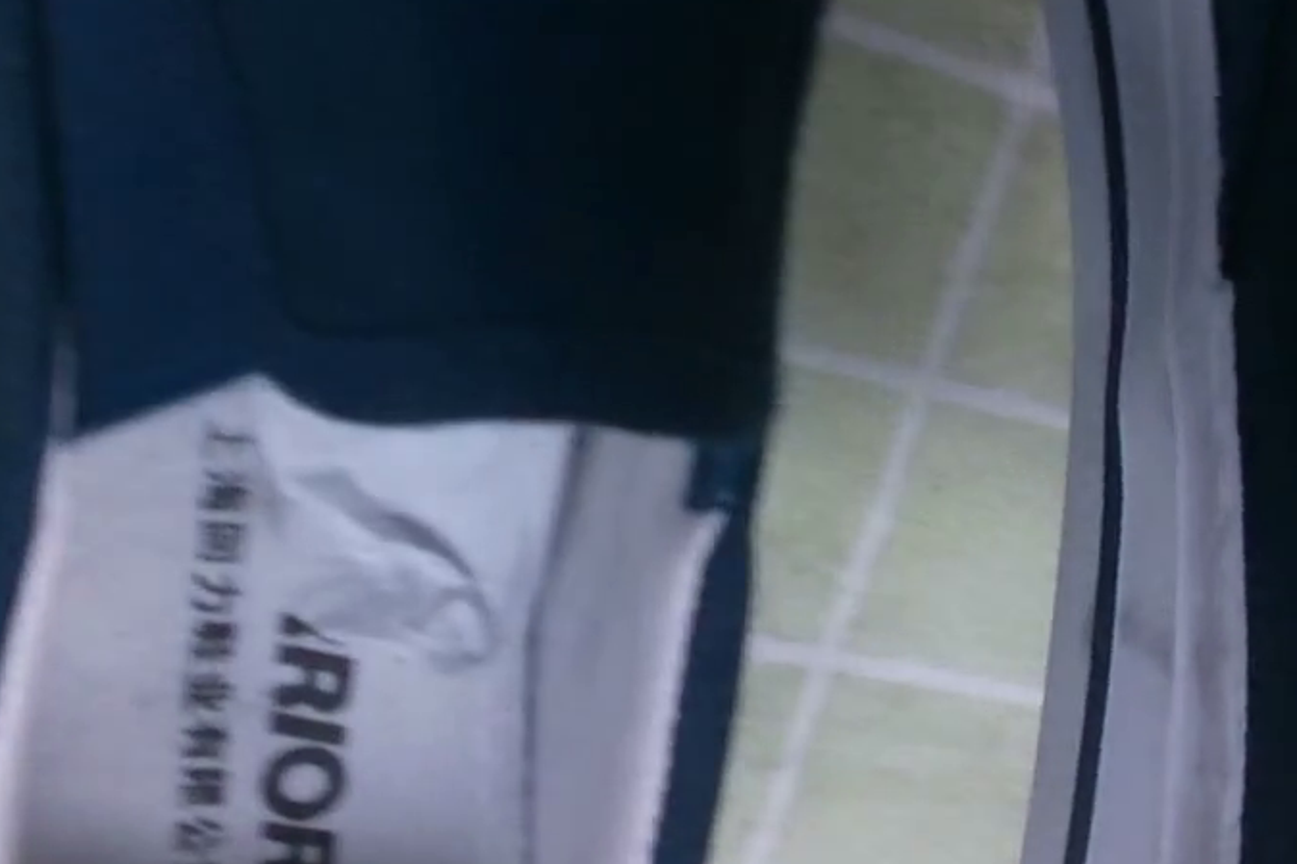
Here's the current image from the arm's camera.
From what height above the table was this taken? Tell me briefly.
The lens's height over the table is 196 mm.
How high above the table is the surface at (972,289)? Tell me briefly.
The surface at (972,289) is 0 mm above the table.
